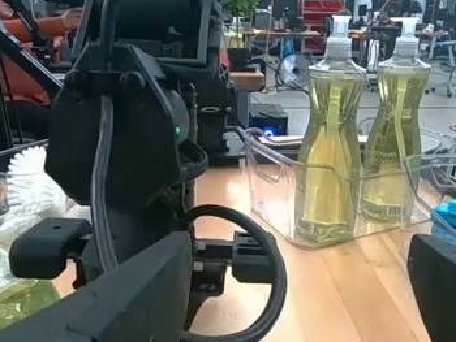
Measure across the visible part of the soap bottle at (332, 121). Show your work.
True span ≈ 25.8 cm
Opposite edges: (324, 244), (339, 16)
Span in the image = sqrt((339 - 324)^2 + (244 - 16)^2) = 228 px
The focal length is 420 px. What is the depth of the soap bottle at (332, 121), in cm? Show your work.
Distance from the camera = focal length * true span / span in the image = 420 * 25.8 / 228 = 47.5 cm
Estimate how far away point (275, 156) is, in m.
0.497
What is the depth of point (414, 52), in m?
0.515
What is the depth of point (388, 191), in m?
0.534
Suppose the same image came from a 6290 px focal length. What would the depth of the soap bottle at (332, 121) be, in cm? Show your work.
Distance from the camera = focal length * true span / span in the image = 6290 * 25.8 / 228 = 711.8 cm
